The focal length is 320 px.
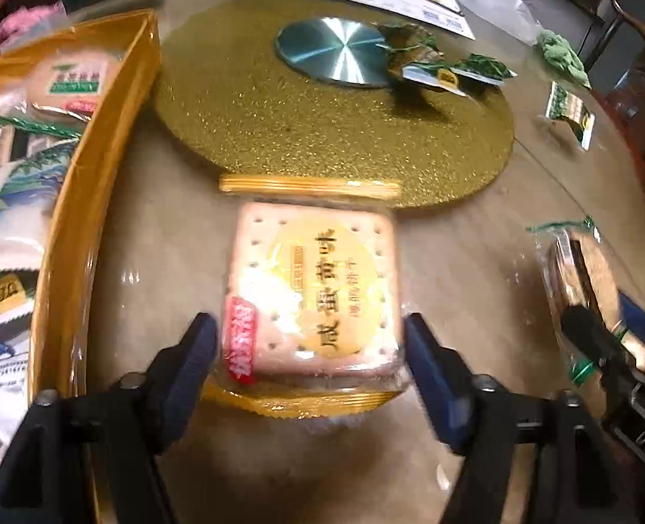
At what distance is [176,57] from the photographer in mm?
200

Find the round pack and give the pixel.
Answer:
(586, 279)

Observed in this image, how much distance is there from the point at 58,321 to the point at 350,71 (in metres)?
0.240

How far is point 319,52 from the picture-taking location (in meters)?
0.216

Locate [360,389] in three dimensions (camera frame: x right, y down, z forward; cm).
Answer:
(1.3, 4.5, 10.6)

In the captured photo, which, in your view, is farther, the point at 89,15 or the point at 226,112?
the point at 89,15

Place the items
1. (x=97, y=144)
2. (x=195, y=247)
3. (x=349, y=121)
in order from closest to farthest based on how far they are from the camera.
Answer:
1. (x=97, y=144)
2. (x=195, y=247)
3. (x=349, y=121)

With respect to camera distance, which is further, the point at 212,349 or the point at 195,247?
the point at 195,247

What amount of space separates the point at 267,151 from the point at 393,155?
0.256 ft

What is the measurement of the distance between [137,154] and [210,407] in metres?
0.168

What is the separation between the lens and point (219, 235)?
17.1cm

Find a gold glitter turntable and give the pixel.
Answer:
(337,129)

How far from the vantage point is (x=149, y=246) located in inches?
6.35

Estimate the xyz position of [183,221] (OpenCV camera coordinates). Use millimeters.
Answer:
(-80, -22, 170)

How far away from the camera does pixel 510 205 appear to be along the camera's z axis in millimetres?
214

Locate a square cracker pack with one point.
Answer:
[311,294]

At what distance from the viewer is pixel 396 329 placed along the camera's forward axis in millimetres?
108

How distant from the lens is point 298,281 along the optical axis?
0.357 feet

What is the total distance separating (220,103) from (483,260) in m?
0.201

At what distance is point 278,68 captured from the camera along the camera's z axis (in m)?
0.206
